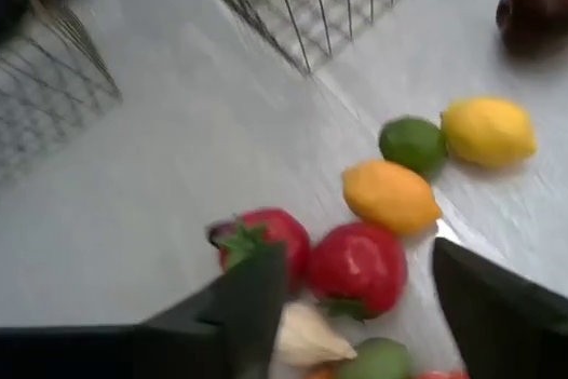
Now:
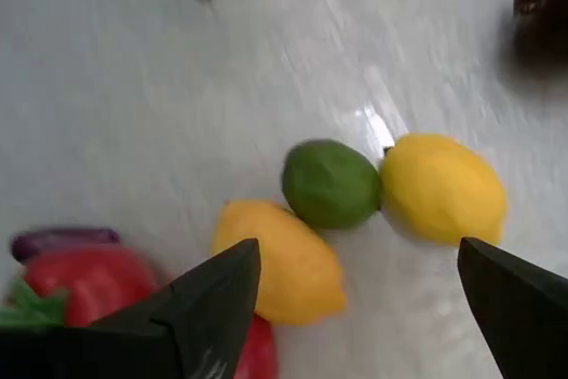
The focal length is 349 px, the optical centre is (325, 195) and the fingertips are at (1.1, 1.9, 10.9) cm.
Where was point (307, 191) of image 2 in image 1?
[401, 143]
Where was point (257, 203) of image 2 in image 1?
[369, 163]
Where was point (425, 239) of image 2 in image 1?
[484, 155]
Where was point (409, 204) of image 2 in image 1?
[468, 135]
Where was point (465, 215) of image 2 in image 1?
[506, 127]
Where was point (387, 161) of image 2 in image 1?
[445, 119]
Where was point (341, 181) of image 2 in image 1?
[420, 134]
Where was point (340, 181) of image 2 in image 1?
[420, 134]
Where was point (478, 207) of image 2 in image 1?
[512, 121]
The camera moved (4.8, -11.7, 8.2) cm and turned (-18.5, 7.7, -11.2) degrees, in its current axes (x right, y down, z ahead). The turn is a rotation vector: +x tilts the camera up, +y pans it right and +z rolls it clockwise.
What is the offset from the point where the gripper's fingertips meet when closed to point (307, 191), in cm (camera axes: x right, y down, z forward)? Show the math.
Match in image 1: (401, 143)
Lens distortion: small
Corrected for the turn = (401, 143) rotated by (18.5, -7.7, 11.2) degrees = (379, 34)
Disparity in y = 34 − 191 = -157 px
Pixels from centre = 34 − 195 = -161 px
Depth = (focal length × move down − pixels from centre × move ahead) ÷ disparity = (349 × (-11.7) − (-161) × 8.2) ÷ (-157) = (-4083.3 − (-1320.2)) ÷ (-157) = -2763.1 ÷ (-157) = 17.6 cm
Right of the camera = (x − centre x) × depth ÷ focal length = (307 − 325) × 17.6 ÷ 349 = -0.9 cm
Down from the camera = (y − centre y) × depth ÷ focal length = (191 − 195) × 17.6 ÷ 349 = -0.2 cm
From the fingertips = (right, down, depth) − fingertips = (-0.9, -0.2, 17.6) − (1.1, 1.9, 10.9) = (-2.0, -2.1, 6.7) cm
Between the fingers? no
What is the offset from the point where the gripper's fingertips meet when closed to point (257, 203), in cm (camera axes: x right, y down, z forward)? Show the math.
Match in image 1: (369, 163)
Lens distortion: small
Corrected for the turn = (369, 163) rotated by (18.5, -7.7, 11.2) degrees = (341, 49)
Disparity in y = 49 − 203 = -154 px
Pixels from centre = 49 − 195 = -146 px
Depth = (focal length × move down − pixels from centre × move ahead) ÷ disparity = (349 × (-11.7) − (-146) × 8.2) ÷ (-154) = (-4083.3 − (-1197.2)) ÷ (-154) = -2886.1 ÷ (-154) = 18.7 cm
Right of the camera = (x − centre x) × depth ÷ focal length = (257 − 325) × 18.7 ÷ 349 = -3.6 cm
Down from the camera = (y − centre y) × depth ÷ focal length = (203 − 195) × 18.7 ÷ 349 = 0.4 cm
From the fingertips = (right, down, depth) − fingertips = (-3.6, 0.4, 18.7) − (1.1, 1.9, 10.9) = (-4.7, -1.5, 7.8) cm
Between the fingers? no
